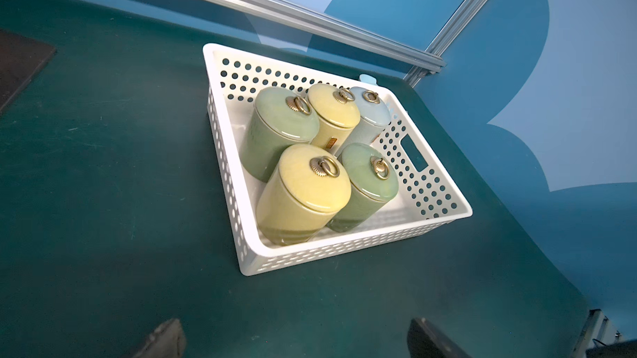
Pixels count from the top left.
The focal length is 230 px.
In this photo, the way the green canister @ (374, 186) must go, left or right, to reach the white perforated basket @ (241, 72) is left.
the on-screen vertical direction for getting the green canister @ (374, 186) to the white perforated basket @ (241, 72) is up
